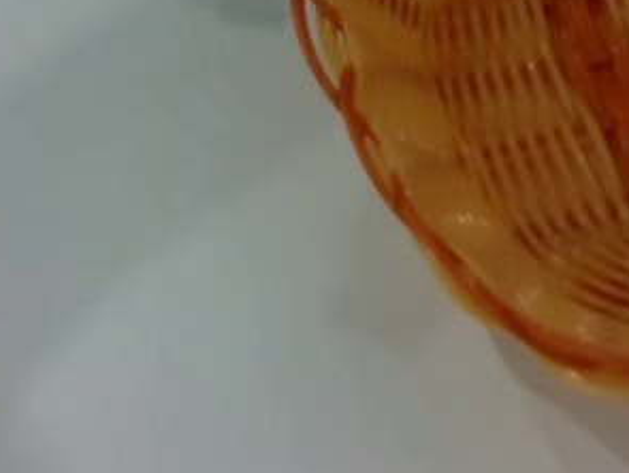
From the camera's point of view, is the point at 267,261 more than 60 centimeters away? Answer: nope
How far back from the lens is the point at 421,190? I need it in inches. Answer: around 10.5 inches
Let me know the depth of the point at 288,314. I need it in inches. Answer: around 12.3 inches
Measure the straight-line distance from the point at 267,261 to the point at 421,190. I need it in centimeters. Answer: around 6.8 centimeters
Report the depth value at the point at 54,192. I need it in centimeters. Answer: around 34.9 centimeters
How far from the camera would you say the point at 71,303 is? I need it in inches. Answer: around 12.9 inches
